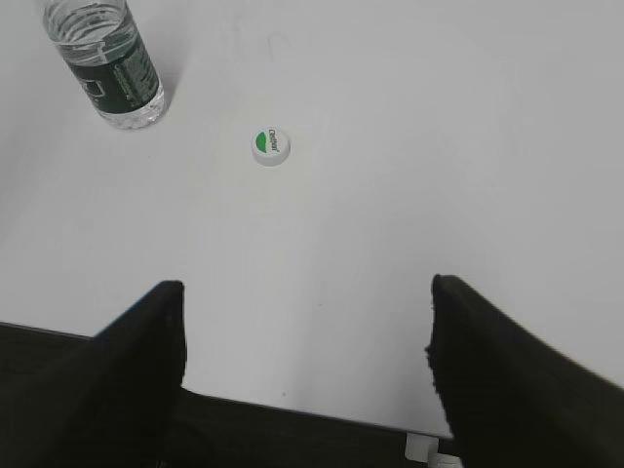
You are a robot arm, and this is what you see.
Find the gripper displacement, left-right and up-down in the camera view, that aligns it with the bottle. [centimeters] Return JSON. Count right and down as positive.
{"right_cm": -14.2, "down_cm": -5.1}

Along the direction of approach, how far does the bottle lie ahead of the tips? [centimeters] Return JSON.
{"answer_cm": 25.4}

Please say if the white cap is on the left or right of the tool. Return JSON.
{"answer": "left"}

